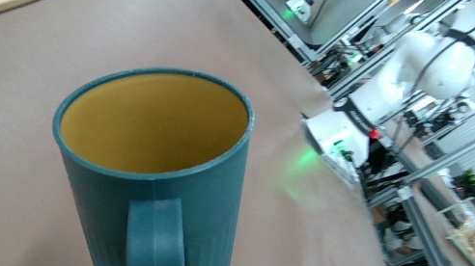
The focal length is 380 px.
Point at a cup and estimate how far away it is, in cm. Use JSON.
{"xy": [153, 140], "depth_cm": 19.5}
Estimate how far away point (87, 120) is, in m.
0.165
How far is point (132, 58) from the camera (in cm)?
62.6
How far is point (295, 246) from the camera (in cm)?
62.8
